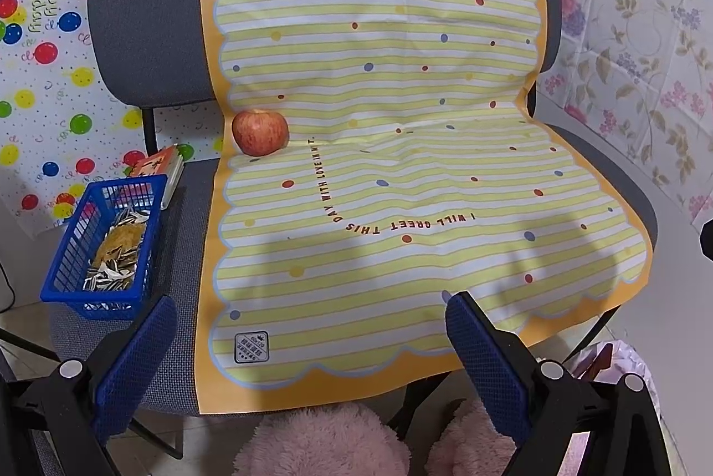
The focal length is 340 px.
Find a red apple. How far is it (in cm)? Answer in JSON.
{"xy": [258, 130], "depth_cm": 46.7}
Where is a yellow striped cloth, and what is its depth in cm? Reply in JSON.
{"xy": [394, 38], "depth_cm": 45.2}
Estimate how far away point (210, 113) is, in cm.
64.6
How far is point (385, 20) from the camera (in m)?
0.434
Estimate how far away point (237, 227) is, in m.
0.379
